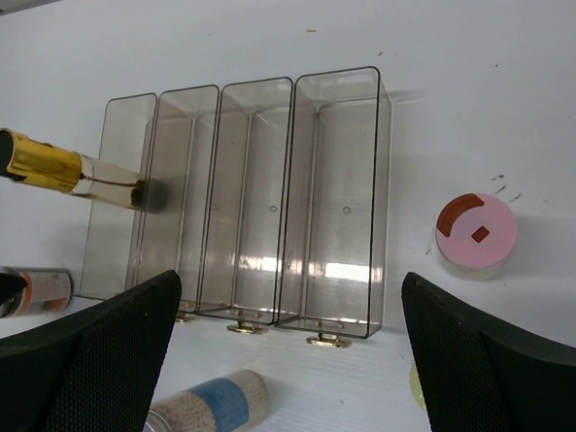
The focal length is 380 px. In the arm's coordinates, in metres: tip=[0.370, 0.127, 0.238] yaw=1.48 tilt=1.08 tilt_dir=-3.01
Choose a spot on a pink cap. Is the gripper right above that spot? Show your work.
Pink cap: pixel (476, 225)
Spot straight below the gripper: (392, 287)
Error right in the image ≈ 0.072 m
Error up in the image ≈ 0.036 m
Image right, in the arm's axes = (cos(yaw), sin(yaw)) = (cos(1.48), sin(1.48)) = (0.091, 0.996)
Image up, in the arm's axes = (-sin(yaw), cos(yaw)) = (-0.996, 0.091)
Move = error right · image right + error up · image up = 0.072 · (0.091, 0.996) + 0.036 · (-0.996, 0.091) = (-0.029, 0.075) m
Target = tip + move = (0.370, 0.127) + (-0.029, 0.075) = (0.341, 0.202) m
Length of the move = √((-0.029)² + 0.075²) = 0.080 m
Lined up (within 0.02 m)? 0.080 ≥ 0.02, so no
